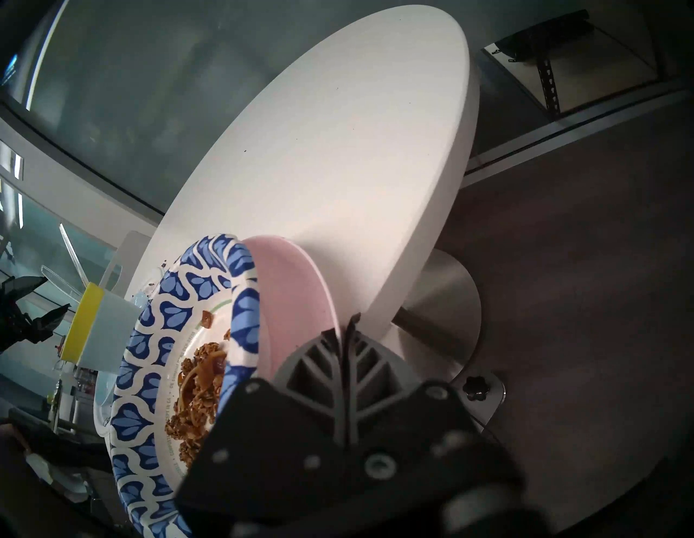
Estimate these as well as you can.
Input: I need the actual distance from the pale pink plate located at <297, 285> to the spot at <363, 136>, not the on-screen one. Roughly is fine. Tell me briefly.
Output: ~13 centimetres
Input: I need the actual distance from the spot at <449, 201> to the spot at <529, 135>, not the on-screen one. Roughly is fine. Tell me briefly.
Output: ~109 centimetres
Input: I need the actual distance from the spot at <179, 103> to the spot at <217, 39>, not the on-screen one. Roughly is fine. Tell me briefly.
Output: ~28 centimetres
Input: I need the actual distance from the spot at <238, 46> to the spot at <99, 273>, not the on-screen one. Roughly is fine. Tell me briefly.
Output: ~228 centimetres
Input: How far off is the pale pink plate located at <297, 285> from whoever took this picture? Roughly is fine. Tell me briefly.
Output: 16 centimetres, roughly.
